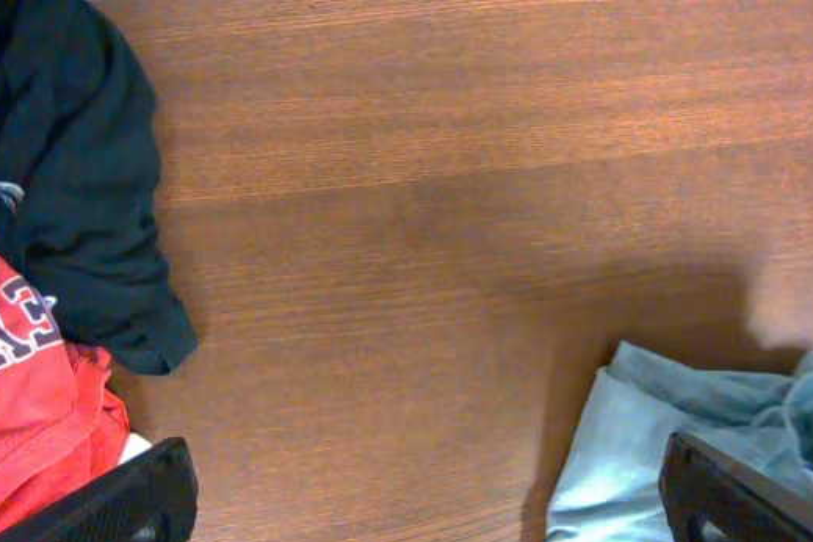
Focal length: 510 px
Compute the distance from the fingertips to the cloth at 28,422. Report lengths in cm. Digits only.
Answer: 28.8
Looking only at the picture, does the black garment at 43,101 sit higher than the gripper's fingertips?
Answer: yes
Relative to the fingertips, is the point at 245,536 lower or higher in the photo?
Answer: lower
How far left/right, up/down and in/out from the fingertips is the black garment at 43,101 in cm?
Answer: left: 22.5; up: 3.9; forward: 23.7
